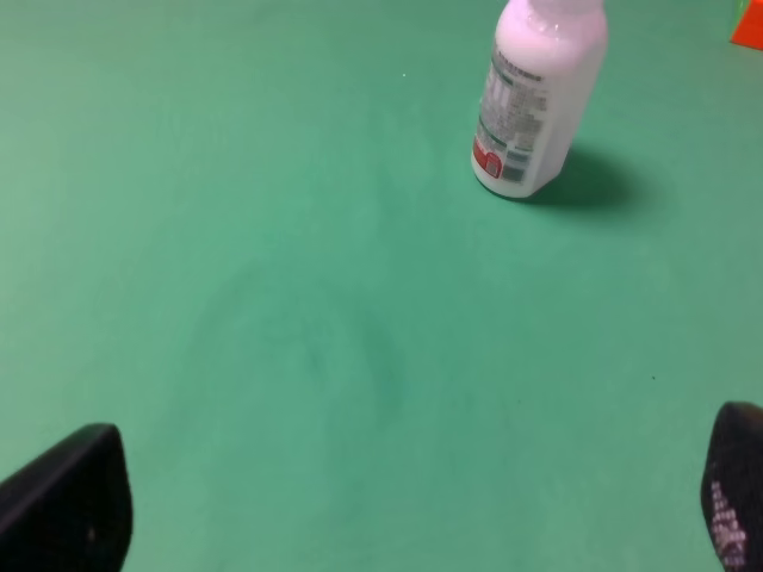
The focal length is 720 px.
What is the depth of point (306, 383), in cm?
38.0
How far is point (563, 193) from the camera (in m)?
0.457
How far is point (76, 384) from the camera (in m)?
0.375
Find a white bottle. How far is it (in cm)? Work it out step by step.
Pixel: (550, 48)
Edge pixels: (486, 84), (584, 104)
Span in pixels = sqrt((584 - 486)**2 + (104 - 84)**2) = 100 px
True span ~ 5.4 cm
Distance = focal length * true span / span in pixels = 720 * 5.4 / 100 = 38.9 cm
